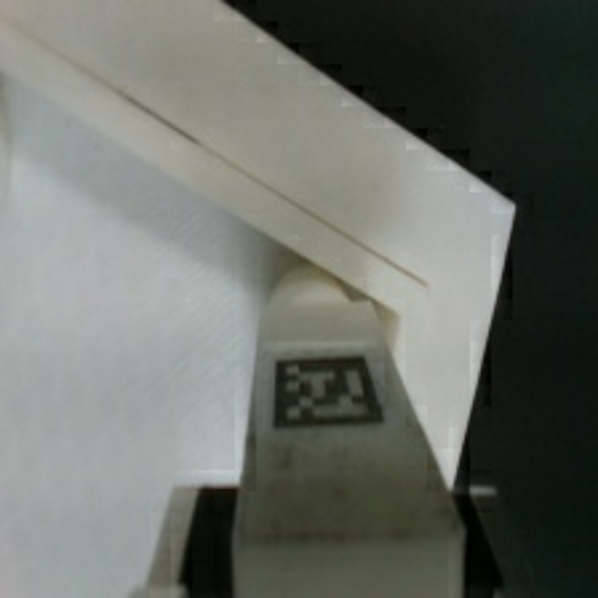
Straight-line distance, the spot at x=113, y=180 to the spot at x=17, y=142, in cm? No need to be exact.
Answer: 3 cm
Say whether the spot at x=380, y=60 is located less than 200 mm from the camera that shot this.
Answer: yep
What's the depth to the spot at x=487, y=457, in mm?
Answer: 161 mm
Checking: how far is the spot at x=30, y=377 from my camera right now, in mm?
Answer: 137 mm
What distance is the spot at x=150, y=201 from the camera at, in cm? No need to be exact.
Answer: 13 cm
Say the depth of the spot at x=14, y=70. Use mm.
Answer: 102 mm
